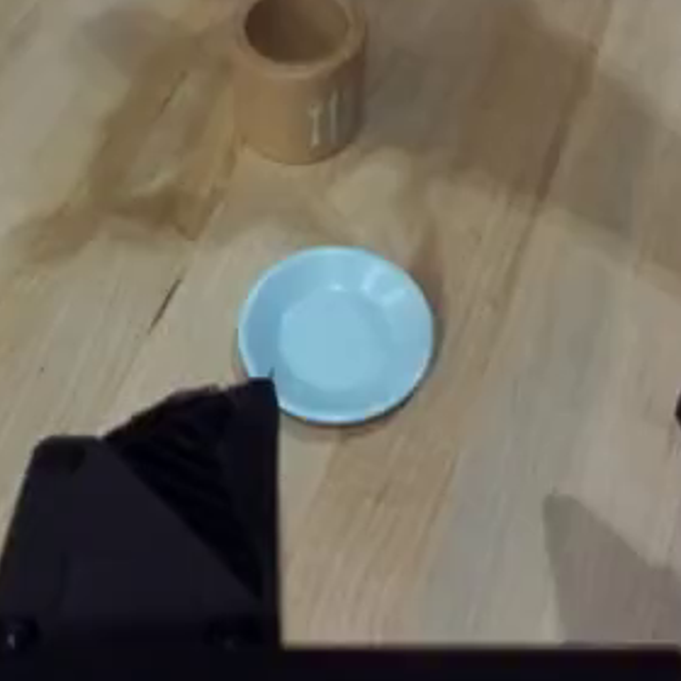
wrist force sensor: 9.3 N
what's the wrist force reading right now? 9.3 N
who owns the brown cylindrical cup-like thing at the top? I can't tell who owns it from a photo.
More than 5 centimeters wide: is that true of the blue plate at (336, 334)? Yes.
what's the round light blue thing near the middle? It's a small shallow dish or plate.
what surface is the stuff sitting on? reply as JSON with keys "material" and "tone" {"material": "wood", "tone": "light"}
